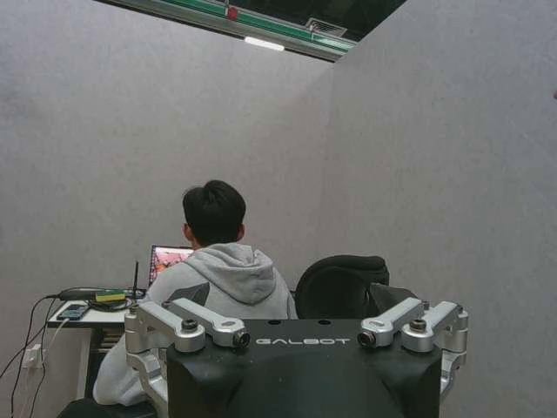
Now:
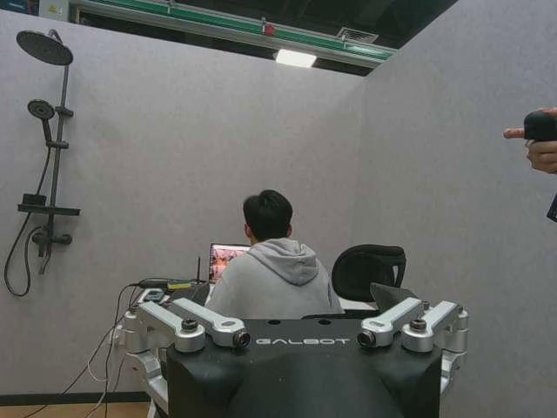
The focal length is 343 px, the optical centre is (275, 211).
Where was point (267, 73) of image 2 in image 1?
[225, 51]
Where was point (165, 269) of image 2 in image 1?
[97, 276]
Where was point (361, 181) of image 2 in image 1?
[327, 177]
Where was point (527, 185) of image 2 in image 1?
[525, 182]
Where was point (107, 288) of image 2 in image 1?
[21, 299]
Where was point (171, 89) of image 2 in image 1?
[108, 61]
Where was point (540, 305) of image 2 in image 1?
[541, 328]
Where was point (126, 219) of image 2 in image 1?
[48, 214]
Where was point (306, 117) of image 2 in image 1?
[268, 103]
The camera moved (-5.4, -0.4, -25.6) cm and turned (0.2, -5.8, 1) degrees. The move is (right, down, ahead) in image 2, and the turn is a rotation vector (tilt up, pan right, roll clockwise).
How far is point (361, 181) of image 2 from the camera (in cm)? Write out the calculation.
Same point in image 1: (327, 177)
Lens distortion: small
With the camera's turn undone = (327, 177) rotated by (-0.2, 5.8, -1) degrees = (363, 176)
Parallax in y = 176 - 181 = -5 px, too small to triangulate
Estimated depth: about 223.3 cm
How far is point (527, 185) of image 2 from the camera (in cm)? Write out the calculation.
Same point in image 1: (525, 182)
Lens distortion: small
With the camera's turn undone = (525, 182) rotated by (-0.2, 5.8, -1) degrees = (582, 176)
Parallax in x = 582 - 527 = 55 px
Pixels from centre = 582 - 275 = 307 px
Depth = (focal length * move right - pixels from centre * move ahead) / parallax = (343 * (-5.4) - 307 * (-25.6)) / 55 = (-1852.2 - (-7859.2)) / 55 = 6007 / 55 = 109.2 cm
